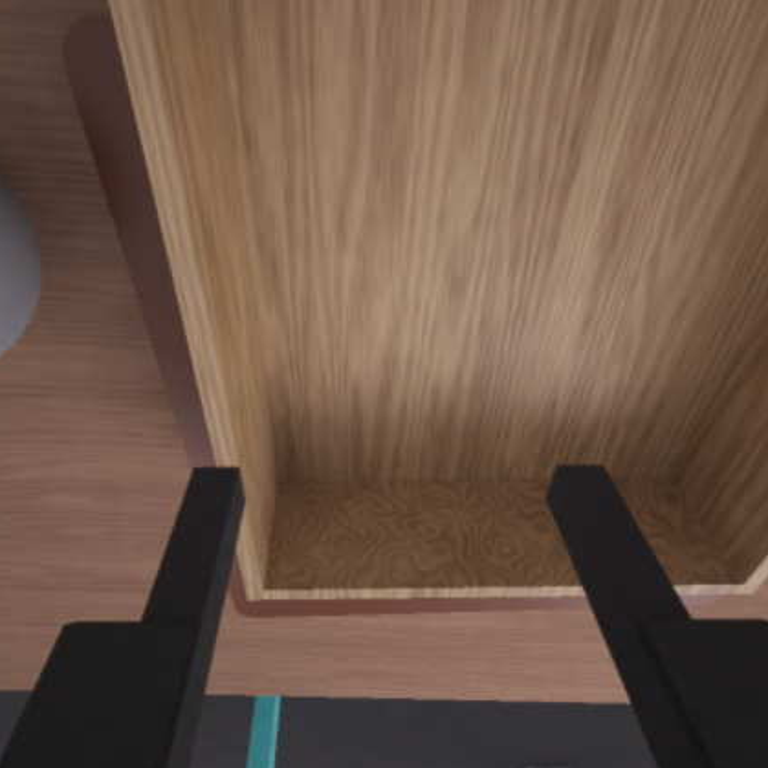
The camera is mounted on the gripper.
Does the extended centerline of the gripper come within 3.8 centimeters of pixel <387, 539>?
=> No.
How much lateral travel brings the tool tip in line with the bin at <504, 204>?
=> Right: 3.9 centimeters.
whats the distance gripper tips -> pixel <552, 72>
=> 11.9 centimeters.
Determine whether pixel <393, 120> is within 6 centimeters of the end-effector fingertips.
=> No.
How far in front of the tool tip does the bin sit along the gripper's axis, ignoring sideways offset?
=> 8.5 centimeters.
